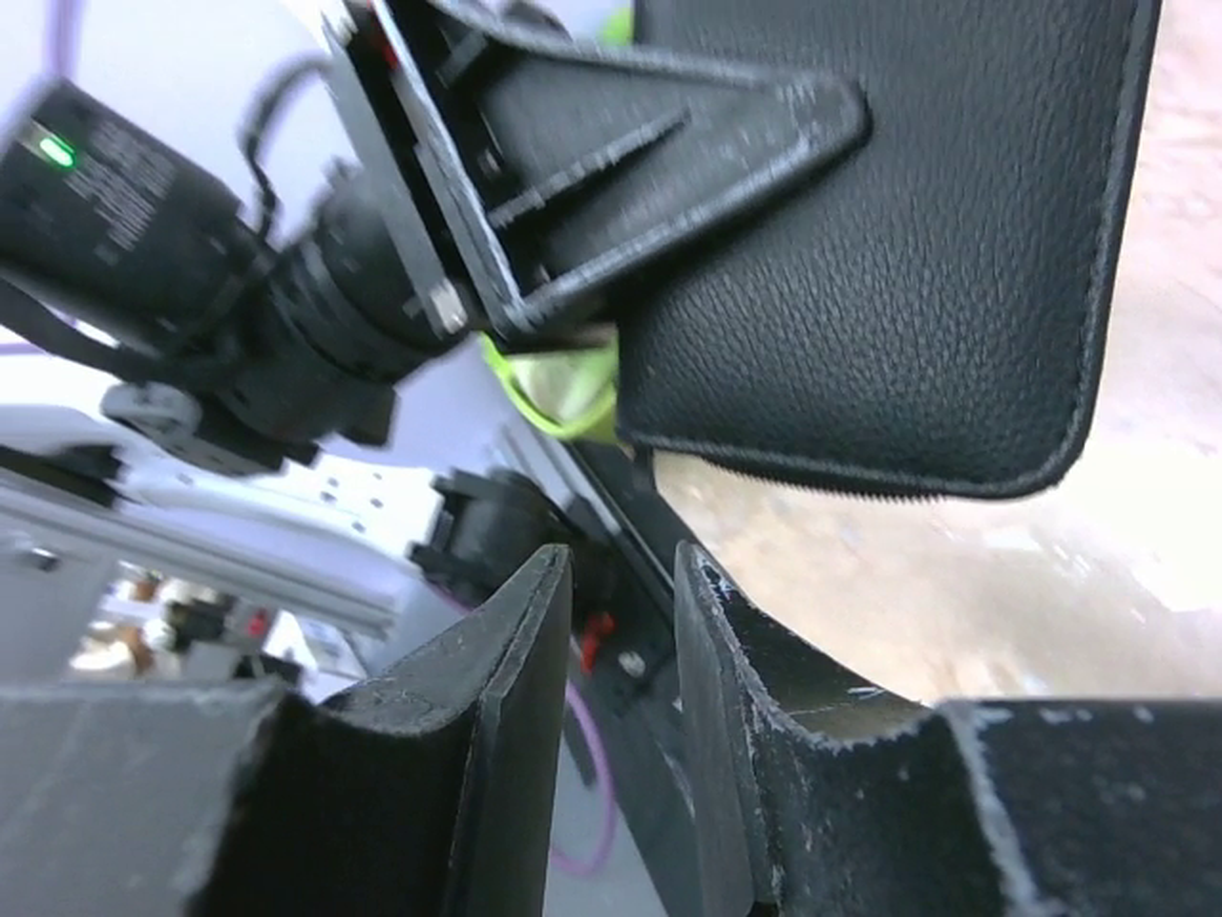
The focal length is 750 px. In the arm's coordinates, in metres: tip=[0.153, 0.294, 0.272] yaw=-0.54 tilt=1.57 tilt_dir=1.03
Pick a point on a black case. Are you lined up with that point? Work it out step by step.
Black case: at (892, 335)
Going straight down, the gripper lands at: (1117, 808)
Error right in the image ~ 0.059 m (measured in the arm's xy plane; from this camera angle, the point appears left of the landing spot)
Error up in the image ~ 0.030 m
Image right, in the arm's axes = (cos(yaw), sin(yaw)) = (cos(-0.54), sin(-0.54)) = (0.858, -0.514)
Image up, in the arm's axes = (-sin(yaw), cos(yaw)) = (0.514, 0.858)
Move = error right * image right + error up * image up = 0.059 * (0.858, -0.514) + 0.030 * (0.514, 0.858) = (0.066, -0.005) m
New position = tip + move = (0.153, 0.294) + (0.066, -0.005) = (0.219, 0.289) m
Length of the move = sqrt(0.066**2 + (-0.005)**2) = 0.066 m
Lined up (within 0.02 m)? 0.066 >= 0.02, so no
